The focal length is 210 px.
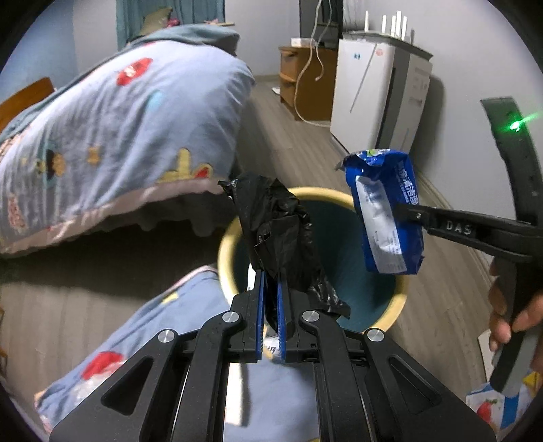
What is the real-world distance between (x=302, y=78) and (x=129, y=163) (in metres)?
1.122

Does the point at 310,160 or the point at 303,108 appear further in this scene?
the point at 303,108

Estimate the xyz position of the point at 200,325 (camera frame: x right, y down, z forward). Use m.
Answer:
(-0.086, 0.122, 0.221)

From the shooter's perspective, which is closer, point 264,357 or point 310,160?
point 264,357

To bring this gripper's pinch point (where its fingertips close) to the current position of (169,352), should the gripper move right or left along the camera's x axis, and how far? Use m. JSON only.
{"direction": "left", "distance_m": 0.034}

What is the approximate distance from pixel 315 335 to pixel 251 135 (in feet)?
3.731

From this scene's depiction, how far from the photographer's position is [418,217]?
0.149 meters

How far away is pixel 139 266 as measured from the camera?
0.534 m

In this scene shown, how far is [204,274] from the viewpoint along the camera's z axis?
27.8 cm

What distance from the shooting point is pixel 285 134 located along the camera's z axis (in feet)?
3.503

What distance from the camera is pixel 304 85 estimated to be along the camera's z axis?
102.1cm

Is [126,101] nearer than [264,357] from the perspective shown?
No

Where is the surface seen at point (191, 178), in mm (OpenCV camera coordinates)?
(-96, -55, 235)

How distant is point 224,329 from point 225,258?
7.60 inches

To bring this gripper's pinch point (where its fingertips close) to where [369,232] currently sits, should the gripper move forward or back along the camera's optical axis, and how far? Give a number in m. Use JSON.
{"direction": "forward", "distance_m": 0.074}

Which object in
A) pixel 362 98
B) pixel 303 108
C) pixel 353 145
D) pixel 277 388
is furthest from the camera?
pixel 303 108

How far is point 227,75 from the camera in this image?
23.6cm

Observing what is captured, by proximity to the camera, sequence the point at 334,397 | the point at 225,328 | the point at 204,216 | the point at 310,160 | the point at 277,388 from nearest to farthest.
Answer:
the point at 334,397
the point at 225,328
the point at 277,388
the point at 204,216
the point at 310,160

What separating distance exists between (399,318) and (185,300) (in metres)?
0.506

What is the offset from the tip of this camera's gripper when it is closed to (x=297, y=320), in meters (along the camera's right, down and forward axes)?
(0.011, 0.004, -0.051)

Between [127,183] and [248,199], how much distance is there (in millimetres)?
244

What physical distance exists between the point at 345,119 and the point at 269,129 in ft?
1.538

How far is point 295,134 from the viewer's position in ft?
3.522

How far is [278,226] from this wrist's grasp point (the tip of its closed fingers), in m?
0.034

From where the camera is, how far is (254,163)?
87.6cm

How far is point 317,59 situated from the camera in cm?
88.7

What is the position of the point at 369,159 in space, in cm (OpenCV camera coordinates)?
(9.0, -5.9, 17.1)
